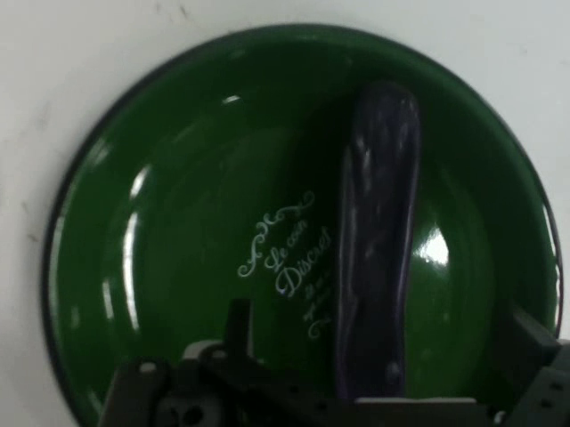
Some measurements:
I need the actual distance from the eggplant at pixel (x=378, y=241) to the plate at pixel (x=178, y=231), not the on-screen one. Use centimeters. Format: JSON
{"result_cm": 9.4}
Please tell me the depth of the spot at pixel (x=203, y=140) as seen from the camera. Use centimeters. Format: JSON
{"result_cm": 26.0}
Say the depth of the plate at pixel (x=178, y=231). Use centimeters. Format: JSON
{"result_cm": 25.5}
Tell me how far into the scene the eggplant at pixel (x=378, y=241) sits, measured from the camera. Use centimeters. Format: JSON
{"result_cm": 22.8}
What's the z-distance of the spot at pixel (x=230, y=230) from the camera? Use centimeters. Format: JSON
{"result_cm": 25.9}
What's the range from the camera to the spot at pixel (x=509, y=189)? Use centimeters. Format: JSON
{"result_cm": 25.1}
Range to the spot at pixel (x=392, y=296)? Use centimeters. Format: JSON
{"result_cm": 22.6}
